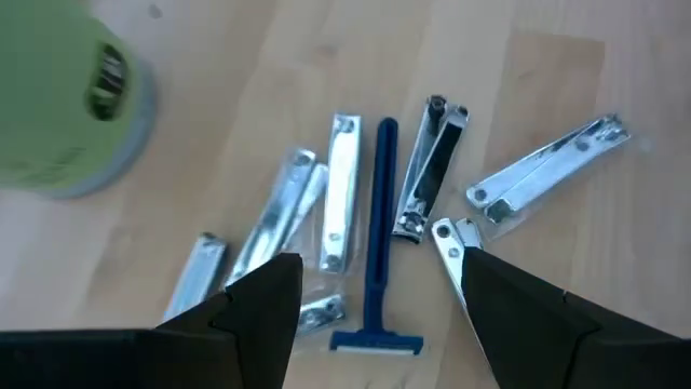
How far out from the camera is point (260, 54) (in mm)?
211

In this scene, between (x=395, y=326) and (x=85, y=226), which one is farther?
(x=85, y=226)

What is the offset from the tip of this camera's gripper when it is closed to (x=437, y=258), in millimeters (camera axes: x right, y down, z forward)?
(33, 10, 59)

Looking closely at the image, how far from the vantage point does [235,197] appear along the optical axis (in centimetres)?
19.2

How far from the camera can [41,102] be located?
148mm

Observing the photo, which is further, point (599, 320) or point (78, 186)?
point (78, 186)

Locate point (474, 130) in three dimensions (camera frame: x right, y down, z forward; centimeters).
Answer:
(6.5, -3.5, 18.1)

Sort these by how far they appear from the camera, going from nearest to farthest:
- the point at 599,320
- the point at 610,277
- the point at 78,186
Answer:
1. the point at 599,320
2. the point at 610,277
3. the point at 78,186

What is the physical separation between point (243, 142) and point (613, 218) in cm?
19.2

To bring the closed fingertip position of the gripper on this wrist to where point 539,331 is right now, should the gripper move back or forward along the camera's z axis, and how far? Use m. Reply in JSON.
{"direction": "back", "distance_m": 0.041}

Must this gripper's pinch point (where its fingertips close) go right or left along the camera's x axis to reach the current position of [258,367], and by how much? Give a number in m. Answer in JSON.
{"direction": "left", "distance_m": 0.028}

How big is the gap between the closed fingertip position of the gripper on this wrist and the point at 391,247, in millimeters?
64

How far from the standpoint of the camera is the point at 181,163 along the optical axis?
202 mm

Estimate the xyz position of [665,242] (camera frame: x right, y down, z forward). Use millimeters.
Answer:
(143, 20, 156)

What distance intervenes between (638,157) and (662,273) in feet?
0.18

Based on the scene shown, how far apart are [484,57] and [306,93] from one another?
0.330ft

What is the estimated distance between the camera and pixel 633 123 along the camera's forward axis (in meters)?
0.17

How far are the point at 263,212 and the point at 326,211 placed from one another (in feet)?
0.11

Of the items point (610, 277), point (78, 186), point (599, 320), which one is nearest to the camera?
point (599, 320)

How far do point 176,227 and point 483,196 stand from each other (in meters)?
0.16

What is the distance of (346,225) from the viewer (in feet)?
0.56

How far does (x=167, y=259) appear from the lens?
18.9 centimetres

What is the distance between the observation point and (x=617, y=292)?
0.15 meters

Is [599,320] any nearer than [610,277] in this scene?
Yes

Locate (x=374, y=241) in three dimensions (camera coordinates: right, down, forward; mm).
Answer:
(12, 21, 168)

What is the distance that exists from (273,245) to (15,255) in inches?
6.37

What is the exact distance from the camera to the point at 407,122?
187 mm
